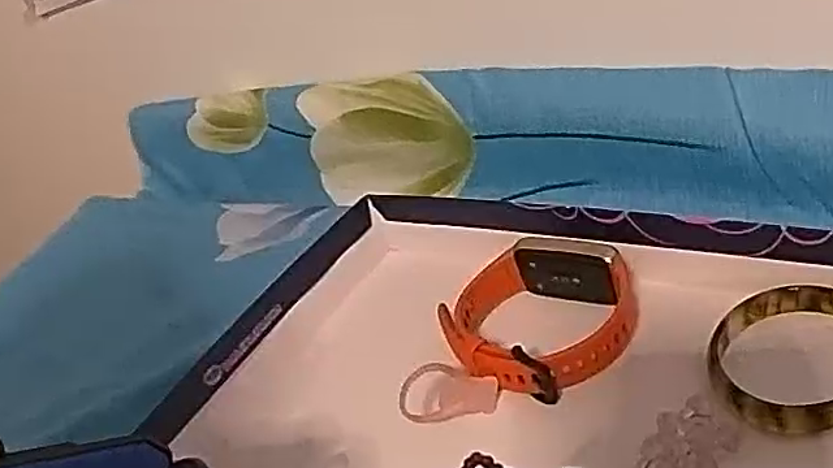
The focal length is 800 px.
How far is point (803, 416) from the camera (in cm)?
22.7
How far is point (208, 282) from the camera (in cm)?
39.6
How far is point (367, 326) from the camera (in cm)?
32.8
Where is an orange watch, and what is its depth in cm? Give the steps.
Position in the image: (572, 271)
Edge pixels: (470, 376), (622, 258)
Span in the image = sqrt((622 - 470)^2 + (376 - 258)^2) = 192 px
Actual span: about 6.8 cm
Depth = focal length * actual span / span in the image = 800 * 6.8 / 192 = 28.3 cm
